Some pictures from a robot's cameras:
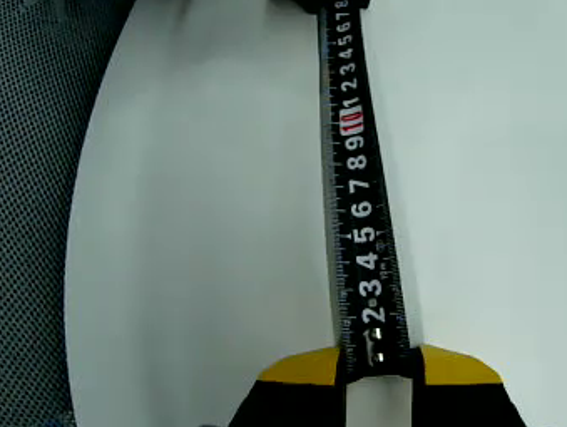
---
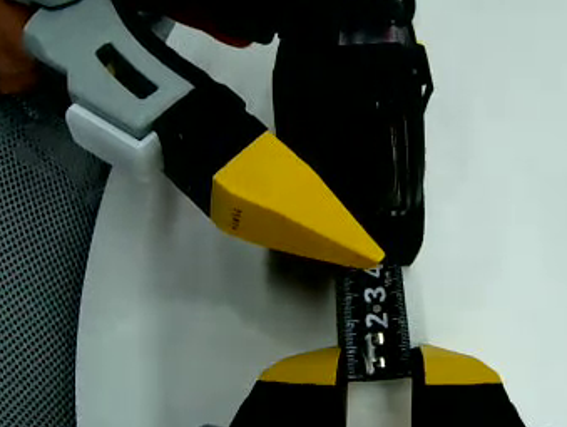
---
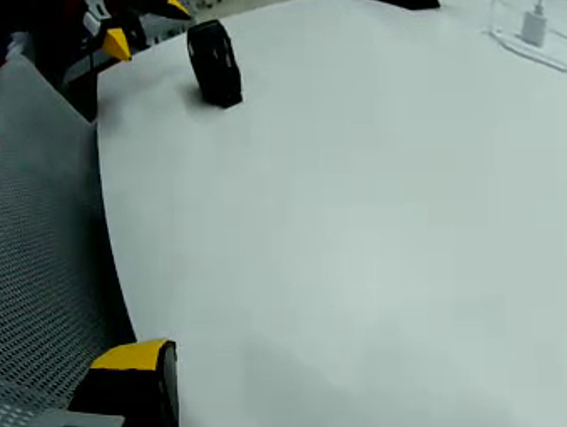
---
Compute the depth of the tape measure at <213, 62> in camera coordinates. 373 millimetres
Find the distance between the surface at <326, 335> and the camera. 188 millimetres
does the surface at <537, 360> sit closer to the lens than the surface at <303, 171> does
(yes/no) yes
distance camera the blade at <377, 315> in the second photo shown 112 millimetres
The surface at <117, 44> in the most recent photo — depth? 388 millimetres
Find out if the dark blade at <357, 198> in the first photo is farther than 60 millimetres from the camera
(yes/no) yes
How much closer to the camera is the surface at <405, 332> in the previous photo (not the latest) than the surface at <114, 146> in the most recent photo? 264 millimetres
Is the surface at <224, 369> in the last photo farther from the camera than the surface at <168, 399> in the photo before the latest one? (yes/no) yes
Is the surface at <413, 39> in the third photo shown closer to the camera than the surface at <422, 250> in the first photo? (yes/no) no
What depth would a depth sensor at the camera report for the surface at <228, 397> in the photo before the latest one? 135 millimetres
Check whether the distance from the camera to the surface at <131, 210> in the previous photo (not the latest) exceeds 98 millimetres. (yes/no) yes
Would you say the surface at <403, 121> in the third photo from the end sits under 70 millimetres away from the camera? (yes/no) no
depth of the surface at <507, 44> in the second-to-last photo 164 millimetres
